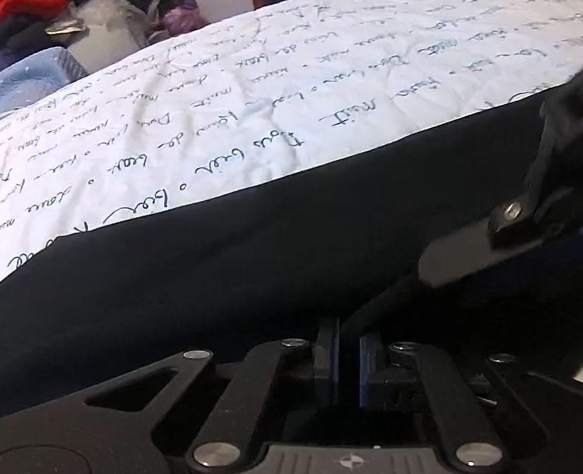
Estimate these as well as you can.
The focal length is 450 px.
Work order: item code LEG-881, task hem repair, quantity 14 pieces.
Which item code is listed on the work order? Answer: LEG-881
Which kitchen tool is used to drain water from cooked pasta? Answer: A colander
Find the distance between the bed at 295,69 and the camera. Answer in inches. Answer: 15.8
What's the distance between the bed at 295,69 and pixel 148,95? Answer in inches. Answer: 6.6
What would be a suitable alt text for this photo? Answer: Black fabric on a script-printed white cloth, seen from just behind a gripper.
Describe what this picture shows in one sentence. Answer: A dark gripper reaches over a piece of black fabric lying on a white cloth covered in a handwriting-style print, with some blurred items in the background.
